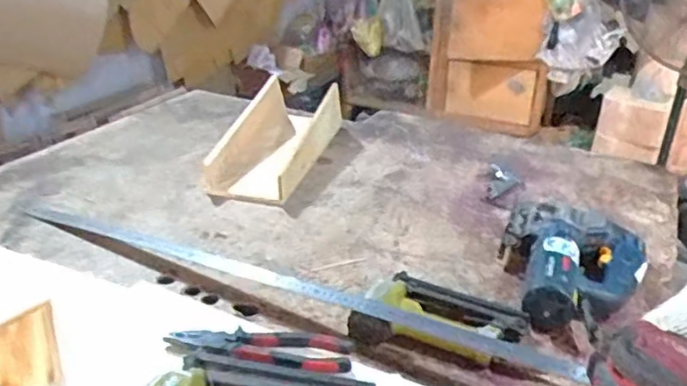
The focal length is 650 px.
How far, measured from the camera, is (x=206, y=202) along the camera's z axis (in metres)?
1.052

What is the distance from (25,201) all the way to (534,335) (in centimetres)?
78.3

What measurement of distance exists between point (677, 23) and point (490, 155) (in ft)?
4.121

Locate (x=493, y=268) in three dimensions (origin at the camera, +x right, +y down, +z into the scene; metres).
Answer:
(0.207, 0.105, 0.902)

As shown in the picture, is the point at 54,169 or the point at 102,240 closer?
the point at 102,240

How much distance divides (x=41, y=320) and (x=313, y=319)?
1.036ft

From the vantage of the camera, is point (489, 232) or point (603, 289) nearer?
point (603, 289)

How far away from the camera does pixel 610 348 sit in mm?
279

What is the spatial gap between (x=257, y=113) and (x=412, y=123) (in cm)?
39.4

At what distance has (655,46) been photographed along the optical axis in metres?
2.177

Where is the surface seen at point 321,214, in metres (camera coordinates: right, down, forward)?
(-0.034, 0.034, 1.028)

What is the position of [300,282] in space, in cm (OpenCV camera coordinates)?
(-5.2, 10.9, 78.8)

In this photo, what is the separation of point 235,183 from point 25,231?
0.323 m

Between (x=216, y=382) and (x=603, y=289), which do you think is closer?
(x=216, y=382)

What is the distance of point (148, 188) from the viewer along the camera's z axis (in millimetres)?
1073

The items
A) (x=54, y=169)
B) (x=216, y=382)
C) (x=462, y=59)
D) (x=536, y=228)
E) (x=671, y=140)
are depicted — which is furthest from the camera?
(x=462, y=59)

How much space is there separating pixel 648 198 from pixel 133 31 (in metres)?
1.686

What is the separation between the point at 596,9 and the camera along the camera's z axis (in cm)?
234.3

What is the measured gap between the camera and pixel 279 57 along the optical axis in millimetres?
2714

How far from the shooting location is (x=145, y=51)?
2.249 meters

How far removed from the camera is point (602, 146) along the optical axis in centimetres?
247.9

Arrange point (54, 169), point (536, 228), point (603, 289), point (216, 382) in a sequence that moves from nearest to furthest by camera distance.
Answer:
point (216, 382), point (603, 289), point (536, 228), point (54, 169)

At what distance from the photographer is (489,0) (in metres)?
2.487
